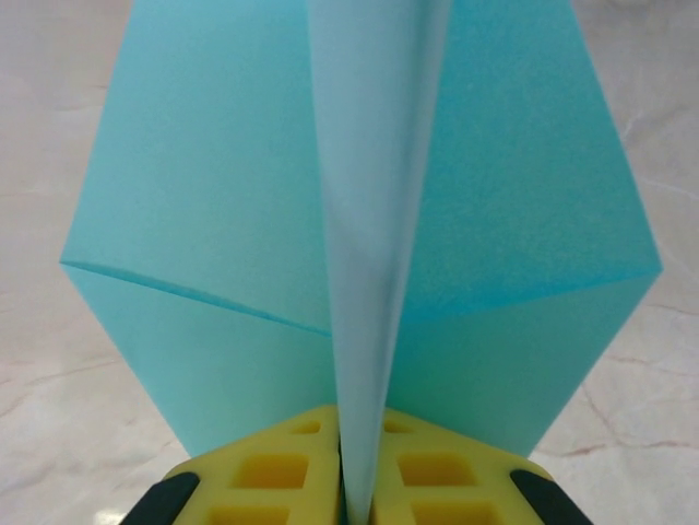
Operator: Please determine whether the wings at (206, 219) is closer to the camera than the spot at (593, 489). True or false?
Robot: True
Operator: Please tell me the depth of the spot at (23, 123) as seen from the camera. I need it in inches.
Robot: 5.3 in
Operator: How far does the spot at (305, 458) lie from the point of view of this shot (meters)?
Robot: 0.069 m
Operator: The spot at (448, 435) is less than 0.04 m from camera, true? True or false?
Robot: False
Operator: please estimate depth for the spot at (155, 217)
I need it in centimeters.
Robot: 8.7 cm
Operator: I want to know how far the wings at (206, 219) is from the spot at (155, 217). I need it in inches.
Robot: 0.4 in
